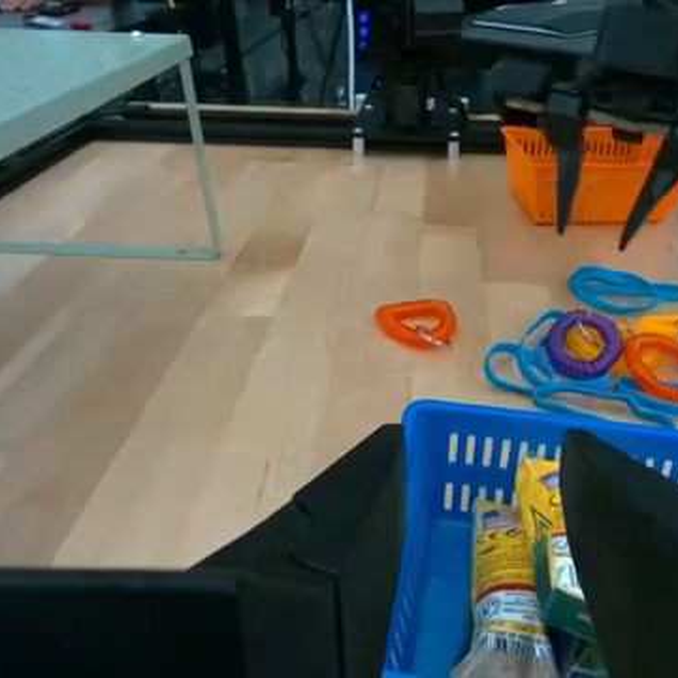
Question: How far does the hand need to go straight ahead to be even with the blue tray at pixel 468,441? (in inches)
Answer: Still 4.9 in.

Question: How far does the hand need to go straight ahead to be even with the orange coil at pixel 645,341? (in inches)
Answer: Still 9.7 in.

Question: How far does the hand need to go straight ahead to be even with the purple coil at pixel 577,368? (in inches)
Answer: Still 9.0 in.

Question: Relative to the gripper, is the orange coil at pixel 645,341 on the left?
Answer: nope

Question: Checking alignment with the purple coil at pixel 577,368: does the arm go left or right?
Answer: That's right.

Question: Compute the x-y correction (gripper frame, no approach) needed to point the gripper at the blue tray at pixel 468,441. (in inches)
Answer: Move the gripper 0.3 in right and 2.6 in down.

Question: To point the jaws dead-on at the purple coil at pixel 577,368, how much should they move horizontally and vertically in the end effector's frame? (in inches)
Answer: Move 3.1 in right and 2.9 in down.

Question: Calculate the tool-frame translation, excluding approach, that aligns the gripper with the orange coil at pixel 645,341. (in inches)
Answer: It's 4.8 in right and 2.6 in down.

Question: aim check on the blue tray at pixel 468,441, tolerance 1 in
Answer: nope

